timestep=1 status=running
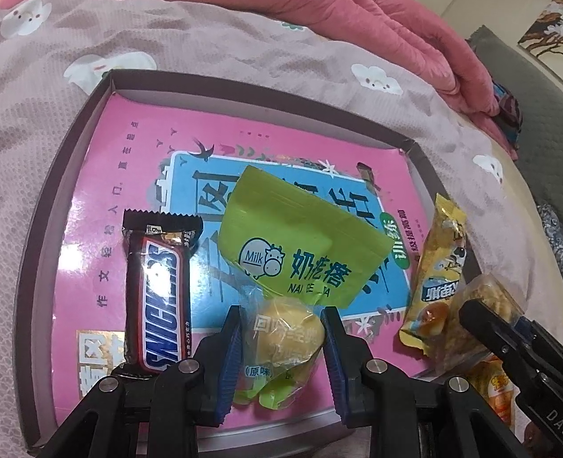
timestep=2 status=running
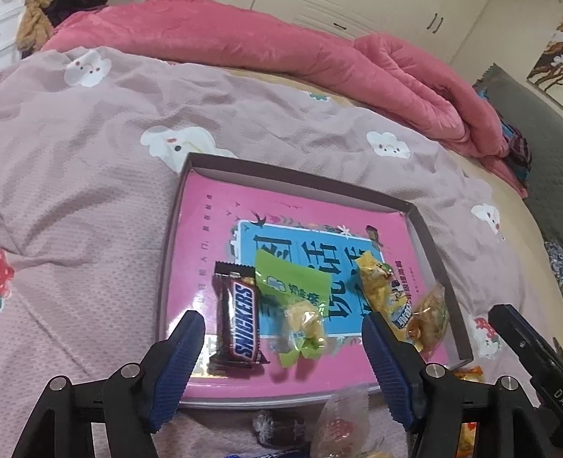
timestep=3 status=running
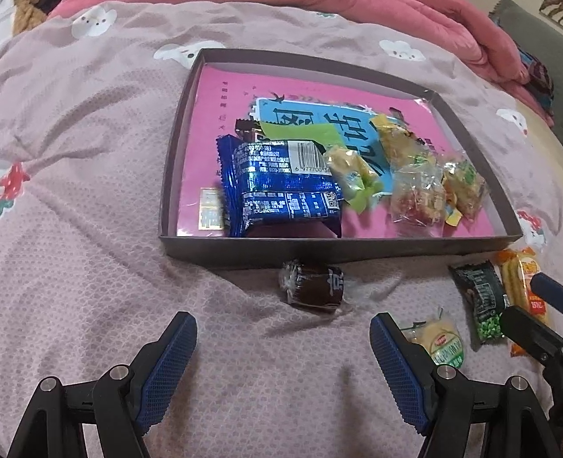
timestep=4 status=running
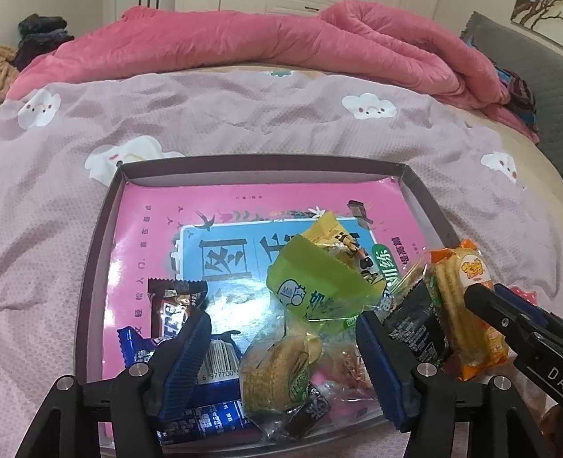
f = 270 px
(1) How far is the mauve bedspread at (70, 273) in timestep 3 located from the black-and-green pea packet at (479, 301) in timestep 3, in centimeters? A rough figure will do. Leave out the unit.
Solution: 27
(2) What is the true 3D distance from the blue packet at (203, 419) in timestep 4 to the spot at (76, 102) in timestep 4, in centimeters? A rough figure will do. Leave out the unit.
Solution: 45
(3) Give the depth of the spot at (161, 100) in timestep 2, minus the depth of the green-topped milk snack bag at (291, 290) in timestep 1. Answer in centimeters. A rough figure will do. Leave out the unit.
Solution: 22
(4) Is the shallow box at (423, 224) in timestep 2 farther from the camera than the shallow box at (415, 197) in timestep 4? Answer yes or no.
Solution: Yes.
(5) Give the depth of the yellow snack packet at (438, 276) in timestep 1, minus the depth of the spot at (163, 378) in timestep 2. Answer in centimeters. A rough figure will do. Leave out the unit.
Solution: 9
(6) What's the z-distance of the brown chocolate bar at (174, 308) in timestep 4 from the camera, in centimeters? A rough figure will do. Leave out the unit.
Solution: 15
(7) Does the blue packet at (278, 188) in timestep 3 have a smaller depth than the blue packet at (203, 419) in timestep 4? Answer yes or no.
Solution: No.
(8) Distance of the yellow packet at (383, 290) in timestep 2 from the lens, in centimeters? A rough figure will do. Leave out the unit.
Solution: 24
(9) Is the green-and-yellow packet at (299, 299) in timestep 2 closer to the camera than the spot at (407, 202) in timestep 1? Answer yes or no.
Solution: Yes.
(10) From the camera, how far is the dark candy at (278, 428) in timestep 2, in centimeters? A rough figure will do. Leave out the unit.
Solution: 14
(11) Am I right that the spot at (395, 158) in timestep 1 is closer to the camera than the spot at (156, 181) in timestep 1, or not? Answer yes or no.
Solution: No.
